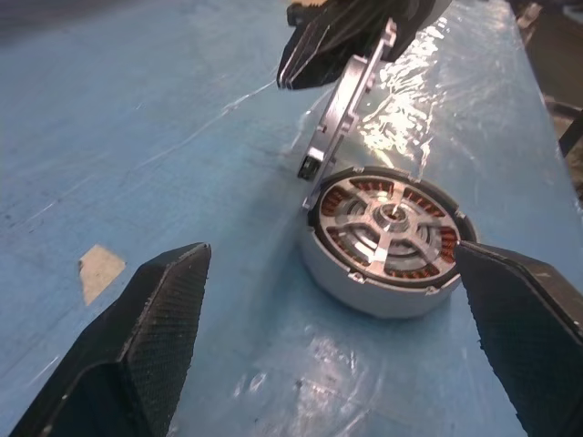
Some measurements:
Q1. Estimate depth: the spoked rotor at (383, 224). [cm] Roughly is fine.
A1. 19

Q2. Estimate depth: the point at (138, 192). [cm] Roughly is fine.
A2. 23

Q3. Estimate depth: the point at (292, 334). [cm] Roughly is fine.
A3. 17

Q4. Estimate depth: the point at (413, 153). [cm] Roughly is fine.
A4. 30

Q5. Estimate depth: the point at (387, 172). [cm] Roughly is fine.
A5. 22

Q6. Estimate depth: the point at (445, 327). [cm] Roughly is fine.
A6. 18

